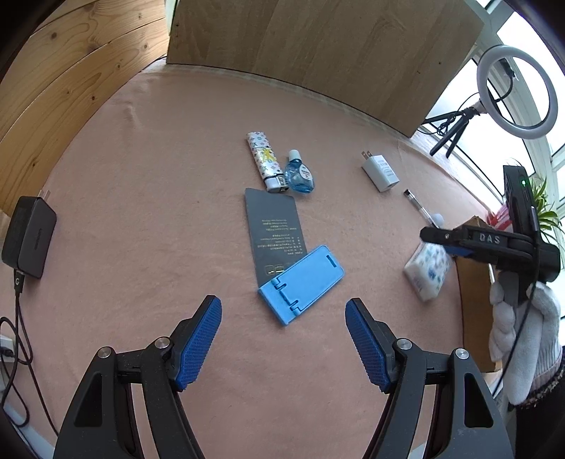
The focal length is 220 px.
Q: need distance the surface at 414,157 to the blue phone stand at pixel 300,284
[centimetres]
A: about 36.0 cm
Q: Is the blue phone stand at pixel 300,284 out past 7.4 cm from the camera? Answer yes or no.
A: yes
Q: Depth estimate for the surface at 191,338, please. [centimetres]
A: about 7.4 cm
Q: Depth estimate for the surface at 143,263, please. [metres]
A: about 0.142 m
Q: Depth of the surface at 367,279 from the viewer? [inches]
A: about 7.9 in
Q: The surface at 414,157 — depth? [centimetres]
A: about 35.1 cm
